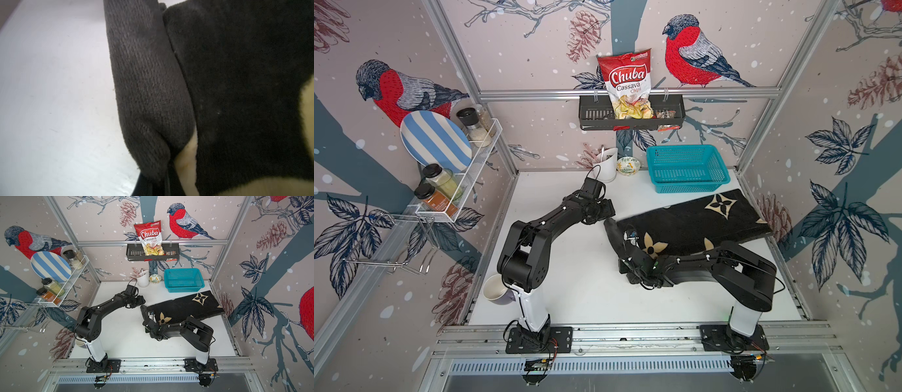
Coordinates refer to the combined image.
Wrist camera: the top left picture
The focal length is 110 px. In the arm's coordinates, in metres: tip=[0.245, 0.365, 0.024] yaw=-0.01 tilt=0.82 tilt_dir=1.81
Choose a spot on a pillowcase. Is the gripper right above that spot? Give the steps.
Pillowcase: at (150, 101)
Where the gripper would land: (161, 156)
Offset right in the image ≈ 0.003 m
Offset up in the image ≈ 0.039 m
Image right, in the arm's axes = (cos(yaw), sin(yaw)) = (cos(-0.01), sin(-0.01)) = (1.000, -0.010)
Image up, in the arm's axes = (-sin(yaw), cos(yaw)) = (0.010, 1.000)
Move = offset right * image right + offset up * image up = 0.003 * (1.000, -0.010) + 0.039 * (0.010, 1.000) = (0.003, 0.039) m
New position = tip + move = (0.245, 0.365) + (0.003, 0.039) = (0.248, 0.404) m
Distance to move = sqrt(0.003^2 + 0.039^2) = 0.039 m
Lined up (within 0.02 m)? 0.039 >= 0.02, so no
